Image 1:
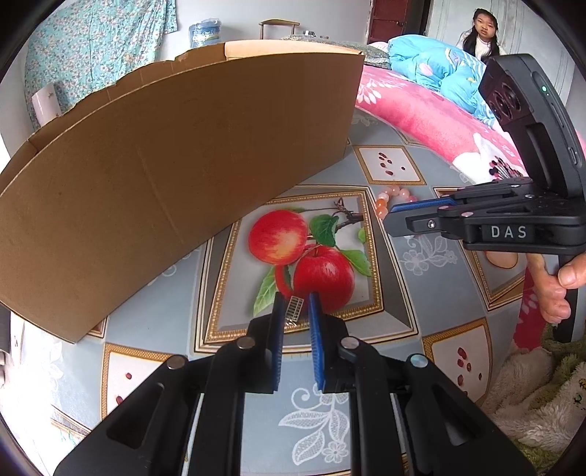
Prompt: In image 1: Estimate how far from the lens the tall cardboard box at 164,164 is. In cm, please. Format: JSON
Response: {"result_cm": 8.9}

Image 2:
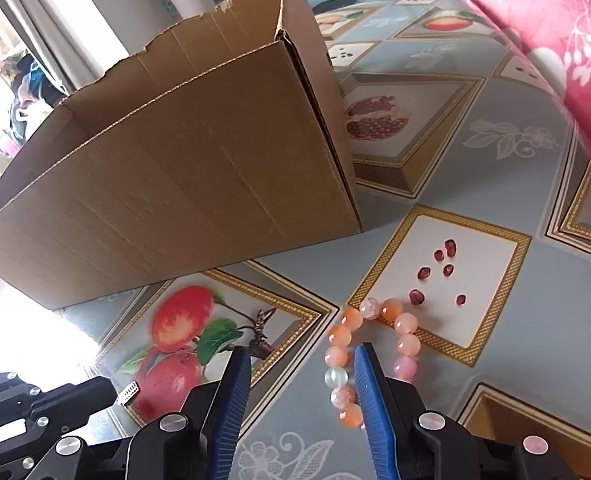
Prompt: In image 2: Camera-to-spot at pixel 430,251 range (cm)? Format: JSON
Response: {"result_cm": 16.9}

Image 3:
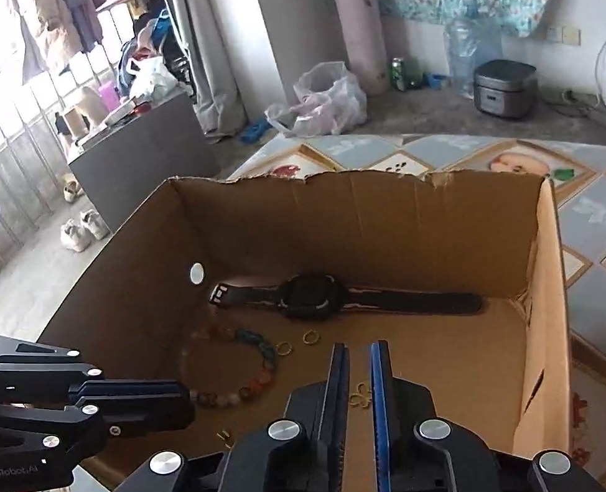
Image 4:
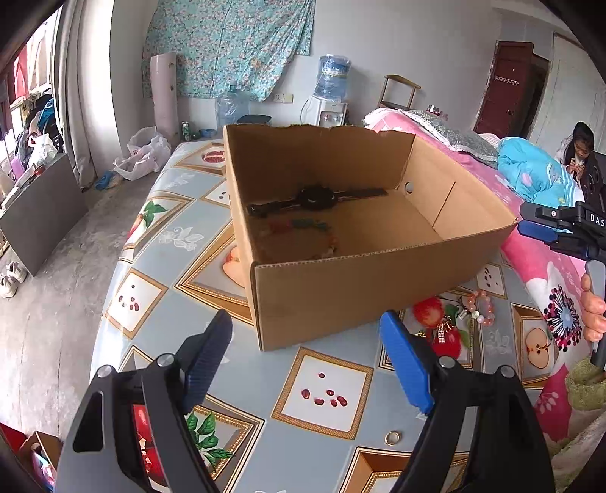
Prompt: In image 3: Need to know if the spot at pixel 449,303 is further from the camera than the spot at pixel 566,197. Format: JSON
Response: {"result": false}

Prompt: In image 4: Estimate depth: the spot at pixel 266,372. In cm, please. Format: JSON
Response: {"result_cm": 17.2}

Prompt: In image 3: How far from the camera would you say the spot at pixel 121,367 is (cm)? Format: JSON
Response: {"result_cm": 27.6}

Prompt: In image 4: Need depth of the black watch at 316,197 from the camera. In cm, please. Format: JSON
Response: {"result_cm": 31.5}

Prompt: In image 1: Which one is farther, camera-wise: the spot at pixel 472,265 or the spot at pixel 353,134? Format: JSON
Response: {"result": "spot at pixel 353,134"}

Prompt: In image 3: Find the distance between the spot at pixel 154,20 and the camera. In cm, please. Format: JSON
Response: {"result_cm": 168.3}

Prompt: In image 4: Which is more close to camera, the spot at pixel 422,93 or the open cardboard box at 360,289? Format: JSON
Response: {"result": "open cardboard box at 360,289"}

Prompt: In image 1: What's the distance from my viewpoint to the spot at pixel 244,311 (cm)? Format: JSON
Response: {"result_cm": 12.6}

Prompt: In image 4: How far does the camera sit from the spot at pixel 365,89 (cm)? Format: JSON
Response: {"result_cm": 168.3}

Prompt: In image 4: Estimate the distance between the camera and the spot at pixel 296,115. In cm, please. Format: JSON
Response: {"result_cm": 178.5}

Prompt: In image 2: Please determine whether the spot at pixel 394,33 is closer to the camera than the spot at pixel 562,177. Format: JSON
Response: {"result": false}

